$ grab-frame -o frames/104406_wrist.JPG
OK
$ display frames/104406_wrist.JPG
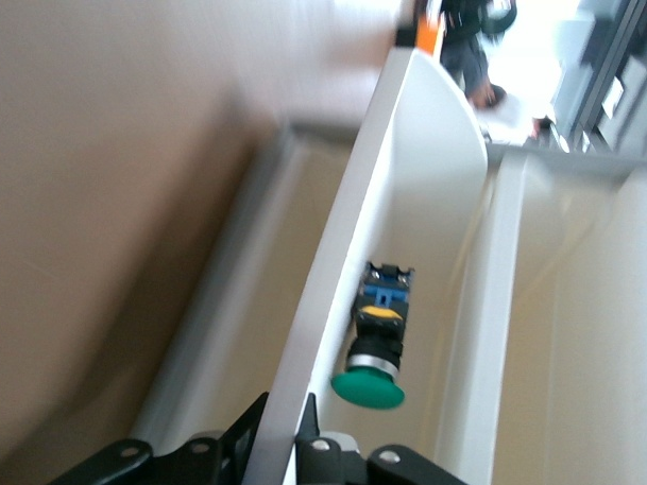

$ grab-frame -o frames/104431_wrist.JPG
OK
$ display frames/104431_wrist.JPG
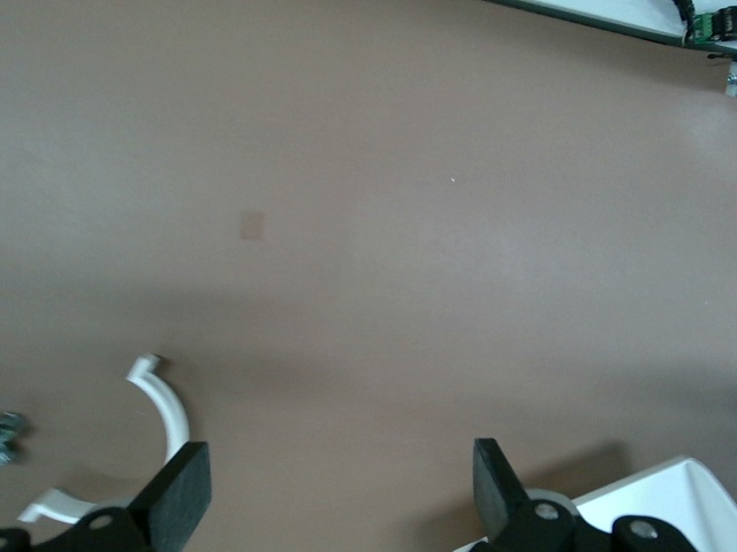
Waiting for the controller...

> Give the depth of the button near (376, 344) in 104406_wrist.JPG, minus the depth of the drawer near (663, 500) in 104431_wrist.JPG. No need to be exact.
-23 cm
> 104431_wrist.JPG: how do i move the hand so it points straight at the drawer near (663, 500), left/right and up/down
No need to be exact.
right by 29 cm; down by 18 cm
